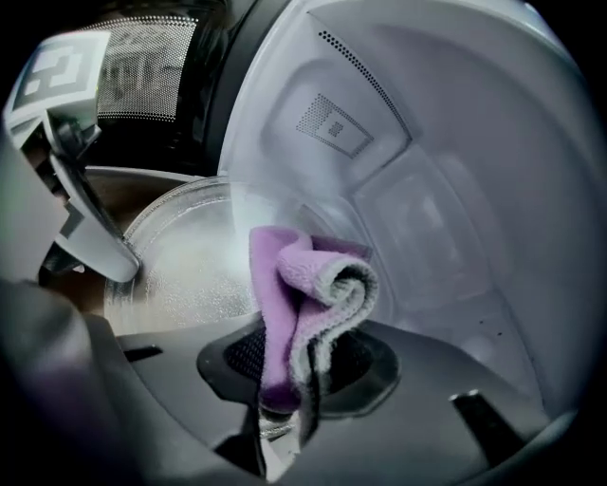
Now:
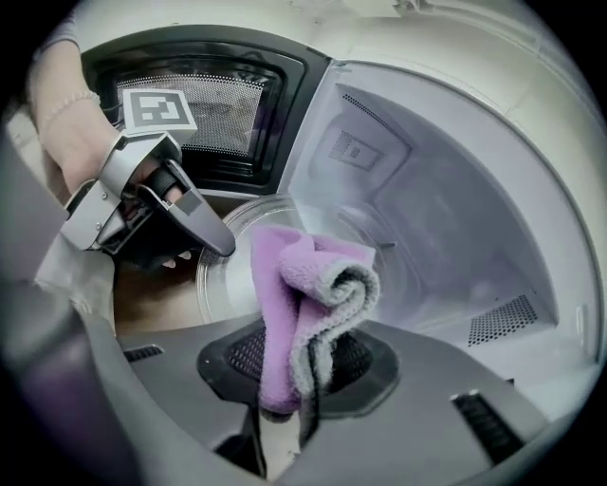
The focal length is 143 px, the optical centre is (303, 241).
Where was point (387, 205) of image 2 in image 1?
[369, 204]
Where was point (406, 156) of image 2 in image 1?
[403, 146]
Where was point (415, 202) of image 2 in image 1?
[405, 207]
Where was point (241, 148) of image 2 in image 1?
[162, 110]
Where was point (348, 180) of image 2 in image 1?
[323, 166]
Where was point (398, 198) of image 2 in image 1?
[385, 199]
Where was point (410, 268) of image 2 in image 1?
[386, 286]
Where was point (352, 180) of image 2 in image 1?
[328, 167]
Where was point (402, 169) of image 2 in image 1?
[395, 163]
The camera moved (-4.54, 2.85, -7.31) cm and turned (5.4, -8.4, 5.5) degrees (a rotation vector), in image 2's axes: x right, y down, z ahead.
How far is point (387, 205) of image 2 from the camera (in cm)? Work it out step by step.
Same point in image 1: (369, 204)
Lens distortion: too large to triangulate
Depth ~ 34.6 cm
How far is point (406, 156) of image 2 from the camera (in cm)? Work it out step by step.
Same point in image 1: (403, 146)
Lens distortion: too large to triangulate
Depth ~ 26.1 cm
